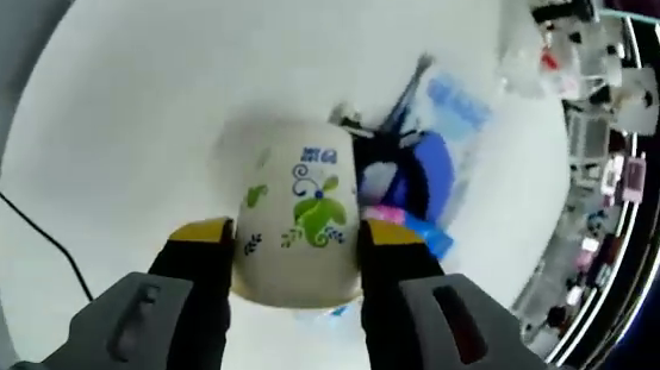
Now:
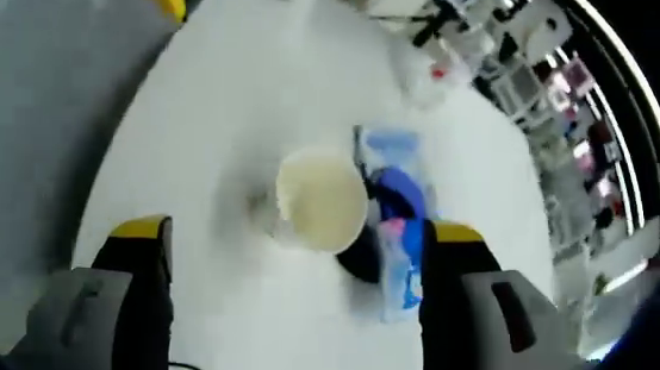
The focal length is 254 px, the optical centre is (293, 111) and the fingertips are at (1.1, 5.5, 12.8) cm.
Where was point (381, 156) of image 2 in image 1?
[434, 115]
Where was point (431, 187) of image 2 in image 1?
[466, 184]
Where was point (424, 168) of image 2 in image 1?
[475, 156]
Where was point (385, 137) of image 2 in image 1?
[454, 92]
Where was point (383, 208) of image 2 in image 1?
[394, 182]
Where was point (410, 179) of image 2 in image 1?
[450, 161]
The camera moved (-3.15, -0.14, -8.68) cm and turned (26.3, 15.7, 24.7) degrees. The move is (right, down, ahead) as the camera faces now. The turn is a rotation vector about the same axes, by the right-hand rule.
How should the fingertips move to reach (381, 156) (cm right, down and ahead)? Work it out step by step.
Match in image 1: (434, 115)
Lens distortion: too large to triangulate
Depth by eye: about 30.0 cm
Right of the camera: about 11.0 cm
Down from the camera: about 5.7 cm
Offset = (right, down, depth) - fingertips = (11.0, 5.7, 30.0) - (1.1, 5.5, 12.8) = (9.9, 0.2, 17.2) cm
Between the fingers? no
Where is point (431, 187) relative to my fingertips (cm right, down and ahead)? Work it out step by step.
Match in image 1: (466, 184)
Lens distortion: too large to triangulate
Depth by eye: about 29.9 cm
Right of the camera: about 18.9 cm
Down from the camera: about 10.5 cm
Offset = (right, down, depth) - fingertips = (18.9, 10.5, 29.9) - (1.1, 5.5, 12.8) = (17.8, 5.0, 17.1) cm
Between the fingers? no
